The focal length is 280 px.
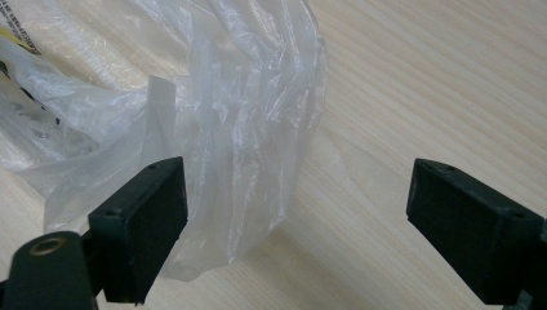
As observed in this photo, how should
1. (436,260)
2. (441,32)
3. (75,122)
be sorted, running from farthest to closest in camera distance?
(441,32)
(436,260)
(75,122)

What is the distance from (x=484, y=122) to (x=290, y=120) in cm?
14.9

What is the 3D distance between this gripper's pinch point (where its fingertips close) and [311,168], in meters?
0.076

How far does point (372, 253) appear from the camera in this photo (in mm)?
172

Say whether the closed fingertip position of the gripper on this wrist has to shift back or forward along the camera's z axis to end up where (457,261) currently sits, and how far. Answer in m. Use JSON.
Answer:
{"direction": "back", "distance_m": 0.034}

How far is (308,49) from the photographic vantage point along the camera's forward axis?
161 mm

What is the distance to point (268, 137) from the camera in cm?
16.8

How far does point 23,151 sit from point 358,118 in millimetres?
223

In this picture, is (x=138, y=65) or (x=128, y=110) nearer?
(x=128, y=110)

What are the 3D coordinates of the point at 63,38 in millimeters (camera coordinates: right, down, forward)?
(-159, -90, 212)

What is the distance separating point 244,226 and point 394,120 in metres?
0.127

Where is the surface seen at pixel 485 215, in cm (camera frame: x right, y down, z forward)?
(5.2, 1.4, 6.8)

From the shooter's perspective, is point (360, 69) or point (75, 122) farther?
point (360, 69)

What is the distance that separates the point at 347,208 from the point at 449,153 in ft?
0.274

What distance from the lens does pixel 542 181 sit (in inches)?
7.40

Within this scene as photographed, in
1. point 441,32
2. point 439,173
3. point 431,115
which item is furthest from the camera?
point 441,32

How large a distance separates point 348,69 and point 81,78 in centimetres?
19.7

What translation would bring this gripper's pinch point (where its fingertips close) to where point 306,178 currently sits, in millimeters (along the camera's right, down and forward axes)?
(13, 7, 72)

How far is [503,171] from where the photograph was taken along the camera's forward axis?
190mm

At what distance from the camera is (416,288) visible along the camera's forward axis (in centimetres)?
16.7

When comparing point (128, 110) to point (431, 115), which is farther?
point (431, 115)

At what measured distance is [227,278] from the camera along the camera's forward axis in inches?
6.50

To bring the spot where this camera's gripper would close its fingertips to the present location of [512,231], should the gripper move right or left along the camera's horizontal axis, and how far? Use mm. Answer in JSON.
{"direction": "right", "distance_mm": 45}

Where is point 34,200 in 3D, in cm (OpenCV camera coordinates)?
(-14.6, 2.8, 17.0)

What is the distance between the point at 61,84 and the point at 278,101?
0.111 meters

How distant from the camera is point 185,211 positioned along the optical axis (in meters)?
0.094

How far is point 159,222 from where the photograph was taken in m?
0.076
